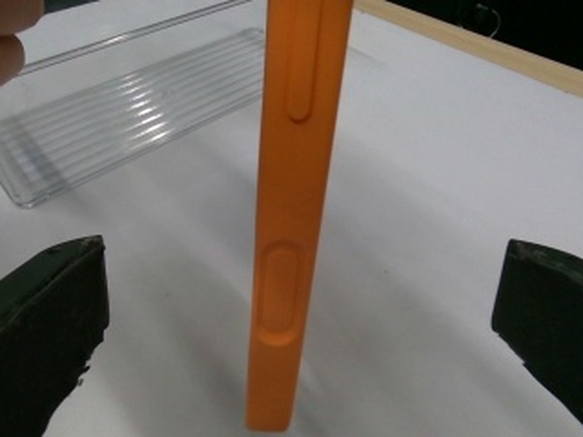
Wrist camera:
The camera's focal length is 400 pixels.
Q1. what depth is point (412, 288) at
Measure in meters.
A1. 0.194 m.

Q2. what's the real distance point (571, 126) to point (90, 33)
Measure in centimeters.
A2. 40.6 cm.

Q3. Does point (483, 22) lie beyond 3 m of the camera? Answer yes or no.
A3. No.

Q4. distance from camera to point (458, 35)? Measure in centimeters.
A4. 43.5 cm.

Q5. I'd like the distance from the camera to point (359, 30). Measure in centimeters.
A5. 38.1 cm.

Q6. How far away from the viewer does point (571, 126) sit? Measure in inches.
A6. 11.5 in.

